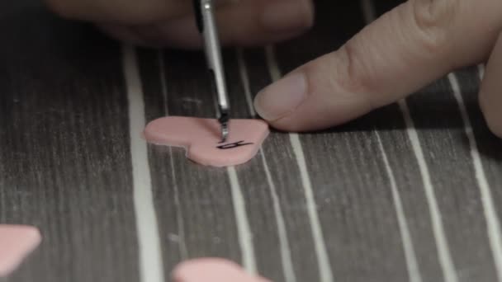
The camera is separated from the metal nib located at (224, 124) by 28.9 cm.
distance from the surface at (9, 240) to the metal nib located at (224, 124) is roughly 6.1 cm
Measured from the camera, the pink cookie piece located at (210, 138) is 28.8 cm away.
From the viewpoint of this photo, the surface at (9, 240) is 25.8 cm away.
